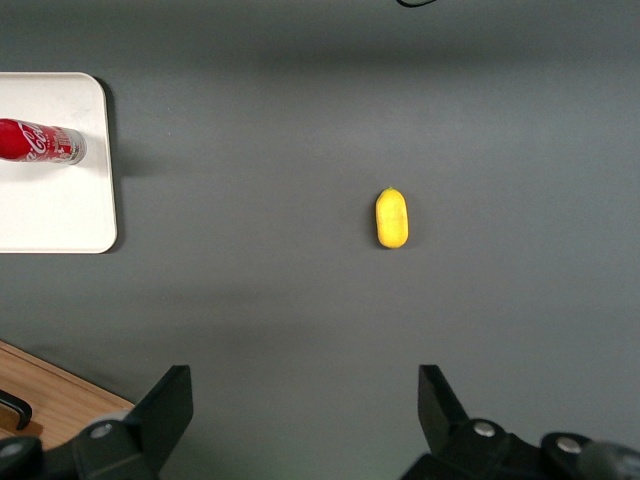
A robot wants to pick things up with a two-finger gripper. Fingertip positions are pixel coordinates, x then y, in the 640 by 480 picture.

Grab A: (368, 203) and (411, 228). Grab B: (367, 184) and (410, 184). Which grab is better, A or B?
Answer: A

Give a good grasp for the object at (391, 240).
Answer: [[368, 218], [410, 217]]

